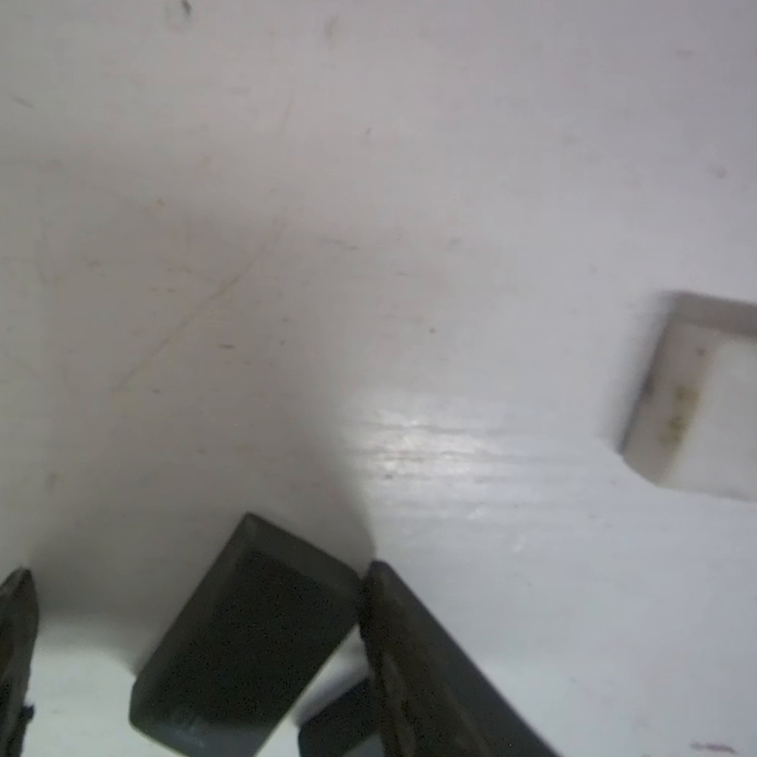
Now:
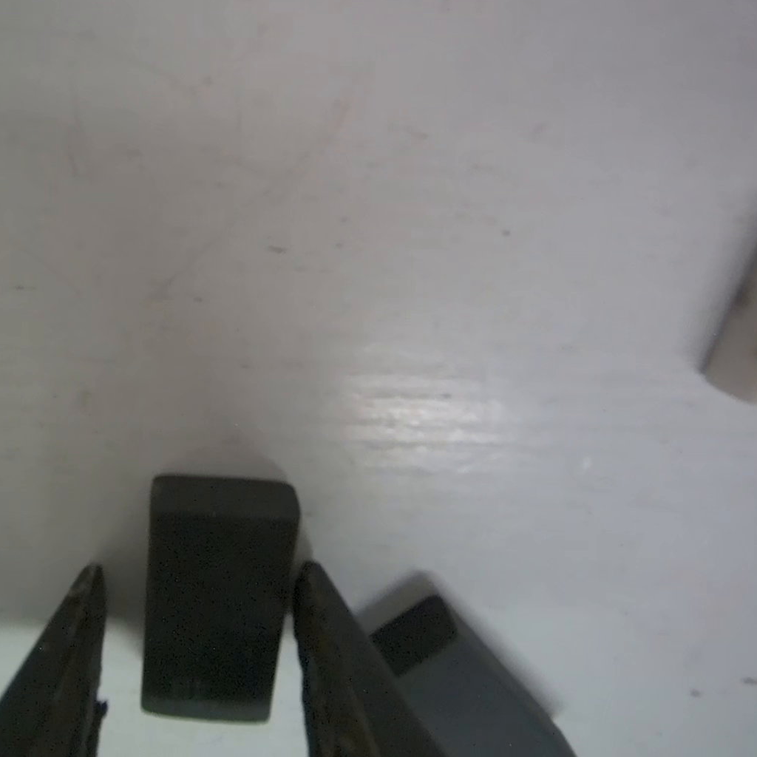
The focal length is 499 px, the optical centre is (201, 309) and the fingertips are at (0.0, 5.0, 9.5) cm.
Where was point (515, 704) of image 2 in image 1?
out of view
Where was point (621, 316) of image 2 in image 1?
[542, 404]
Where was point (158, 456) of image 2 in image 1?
[120, 535]
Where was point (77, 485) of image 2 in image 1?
[45, 562]
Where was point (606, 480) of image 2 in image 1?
[542, 554]
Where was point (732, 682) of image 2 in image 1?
[680, 747]
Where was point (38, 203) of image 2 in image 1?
[9, 307]
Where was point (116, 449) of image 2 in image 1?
[82, 528]
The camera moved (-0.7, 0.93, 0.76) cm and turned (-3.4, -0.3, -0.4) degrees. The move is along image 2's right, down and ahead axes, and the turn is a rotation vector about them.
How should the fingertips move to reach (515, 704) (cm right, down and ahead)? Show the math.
In image 1: out of view, so can't triangulate
Depth ≈ 9.2 cm
Right of the camera ≈ 5.8 cm
Down from the camera ≈ 6.8 cm
Offset = (right, down, depth) - fingertips = (5.8, 6.8, 9.2) - (0.0, 5.0, 9.5) = (5.8, 1.8, -0.3) cm
Would the fingertips close on that exact spot? no
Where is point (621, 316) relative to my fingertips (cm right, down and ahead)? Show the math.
In image 1: (542, 404)
Lens distortion: small
Without the rotation = (542, 404) rotated by (3.4, 0.3, 0.4) degrees = (542, 376)
Shift in x = 542 - 621 = -79 px
Pixels from centre = 542 - 201 = 341 px
Depth = (focal length × move right - pixels from centre × move ahead) / shift = (499 × (-0.7) - 341 × 0.76) / (-79) = (-349.3 - 259.16) / (-79) = -608.46 / (-79) = 7.7 cm
Right of the camera = (x - centre x) × depth / focal length = (621 - 201) × 7.7 / 499 = 6.5 cm
Down from the camera = (y - centre y) × depth / focal length = (316 - 309) × 7.7 / 499 = 0.1 cm
Offset = (right, down, depth) - fingertips = (6.5, 0.1, 7.7) - (0.0, 5.0, 9.5) = (6.5, -4.9, -1.8) cm
Would the fingertips close on that exact spot? no
